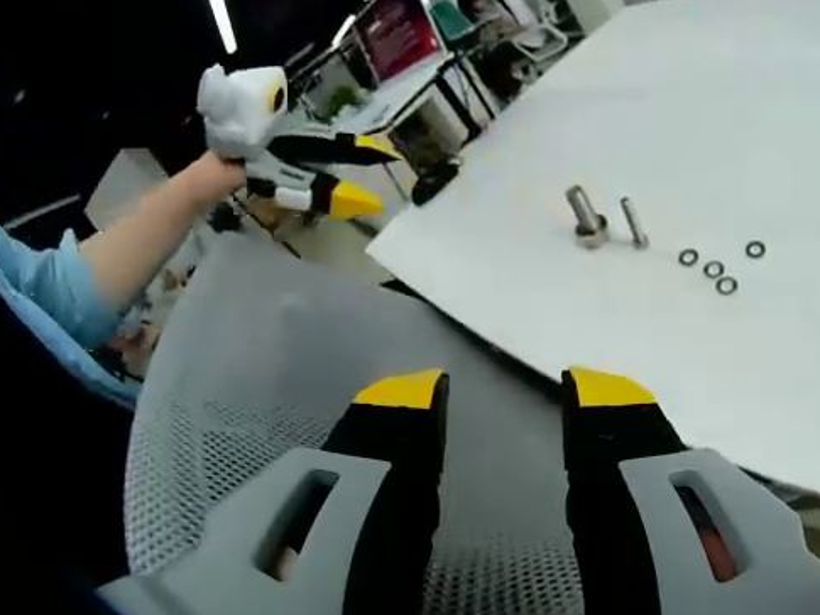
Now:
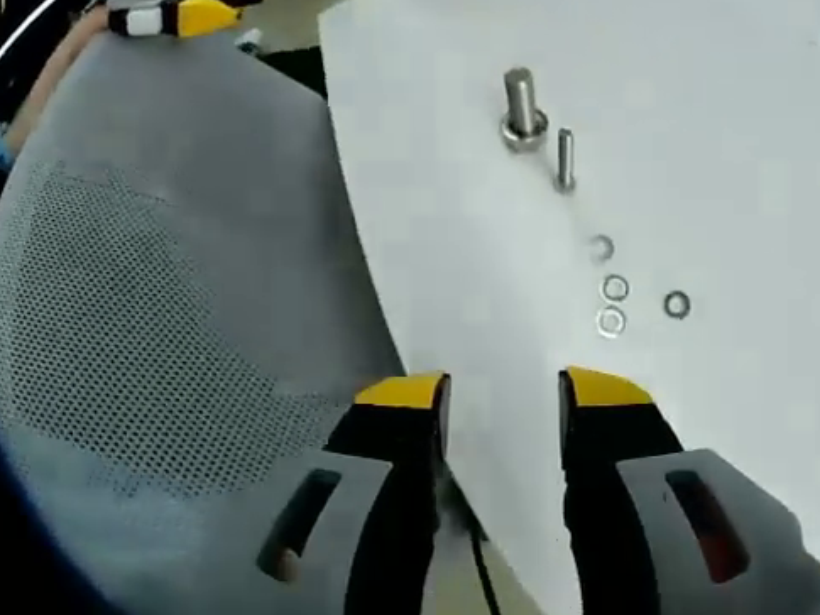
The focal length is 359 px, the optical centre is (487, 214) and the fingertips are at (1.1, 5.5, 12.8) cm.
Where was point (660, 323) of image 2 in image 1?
[754, 266]
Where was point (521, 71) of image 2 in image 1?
[574, 188]
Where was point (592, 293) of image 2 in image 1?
[702, 282]
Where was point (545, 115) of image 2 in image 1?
[599, 213]
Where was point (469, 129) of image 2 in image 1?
[552, 252]
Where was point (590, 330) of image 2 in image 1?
[711, 299]
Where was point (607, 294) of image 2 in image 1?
[711, 276]
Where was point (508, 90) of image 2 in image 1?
[571, 203]
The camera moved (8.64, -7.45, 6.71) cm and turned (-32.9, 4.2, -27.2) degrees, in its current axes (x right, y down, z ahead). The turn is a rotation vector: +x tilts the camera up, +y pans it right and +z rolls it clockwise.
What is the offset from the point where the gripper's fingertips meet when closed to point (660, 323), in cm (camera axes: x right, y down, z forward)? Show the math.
Match in image 1: (754, 266)
Lens distortion: too large to triangulate
Estimated depth ≈ 20.1 cm
Right of the camera ≈ 10.9 cm
Down from the camera ≈ 6.9 cm
From the fingertips = (right, down, depth) - fingertips = (10.9, 6.9, 20.1) - (1.1, 5.5, 12.8) = (9.8, 1.4, 7.3) cm
Between the fingers? no
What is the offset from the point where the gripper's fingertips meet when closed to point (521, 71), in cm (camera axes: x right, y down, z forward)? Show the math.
Match in image 1: (574, 188)
Lens distortion: small
Without the rotation = (574, 188) rotated by (32.9, -4.2, 27.2) degrees = (618, 6)
Shift in x = 618 - 521 = 97 px
Pixels from centre = 618 - 487 = 131 px
Depth = (focal length * move right - pixels from centre * move ahead) / shift = (359 * 8.64 - 131 * 6.71) / 97 = (3101.76 - 879.01) / 97 = 2222.75 / 97 = 22.9 cm
Right of the camera ≈ 2.3 cm
Down from the camera ≈ -9.7 cm
From the fingertips = (right, down, depth) - fingertips = (2.3, -9.7, 22.9) - (1.1, 5.5, 12.8) = (1.2, -15.2, 10.1) cm
Between the fingers? no
